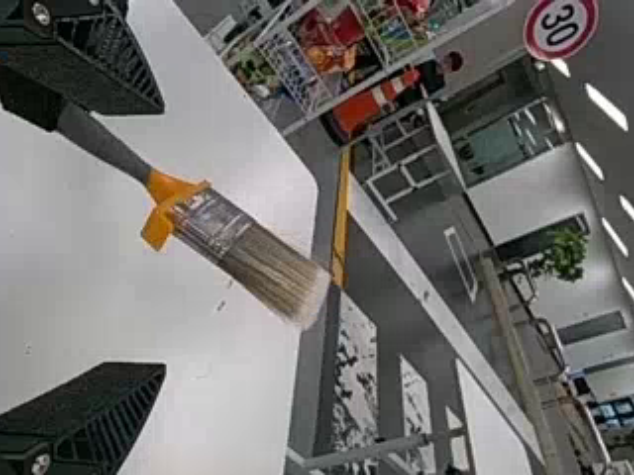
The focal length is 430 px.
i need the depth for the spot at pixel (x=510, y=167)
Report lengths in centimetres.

about 787.9 cm

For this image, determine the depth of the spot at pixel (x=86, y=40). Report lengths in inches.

about 5.1 in

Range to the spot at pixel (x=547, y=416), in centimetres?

about 627.2 cm

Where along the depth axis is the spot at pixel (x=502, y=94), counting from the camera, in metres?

about 7.387 m

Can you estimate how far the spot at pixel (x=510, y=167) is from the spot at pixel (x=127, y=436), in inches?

about 340.4 in

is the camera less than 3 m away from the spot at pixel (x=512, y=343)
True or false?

false

